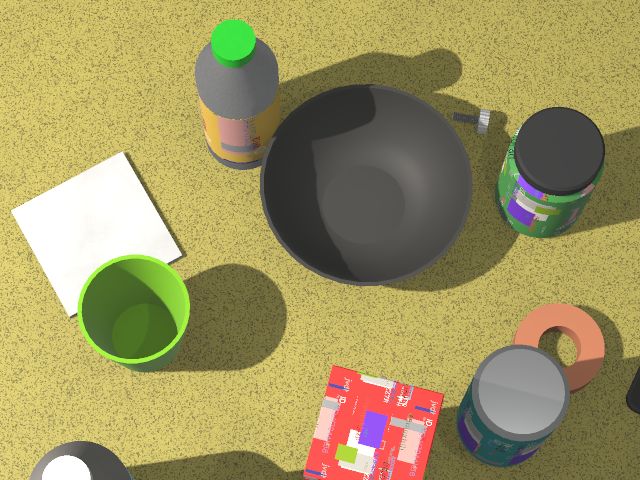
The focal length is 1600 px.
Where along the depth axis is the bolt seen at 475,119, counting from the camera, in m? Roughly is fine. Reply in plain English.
About 1.25 m from the camera.
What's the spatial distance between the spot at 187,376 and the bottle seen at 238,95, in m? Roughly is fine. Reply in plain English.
Close to 0.22 m.
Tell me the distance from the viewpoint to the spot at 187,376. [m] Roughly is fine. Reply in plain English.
Around 1.20 m.
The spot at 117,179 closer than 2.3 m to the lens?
yes
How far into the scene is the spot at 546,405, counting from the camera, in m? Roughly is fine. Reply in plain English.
Roughly 1.07 m from the viewpoint.
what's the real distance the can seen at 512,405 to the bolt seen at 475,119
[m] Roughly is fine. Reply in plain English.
That's roughly 0.27 m.
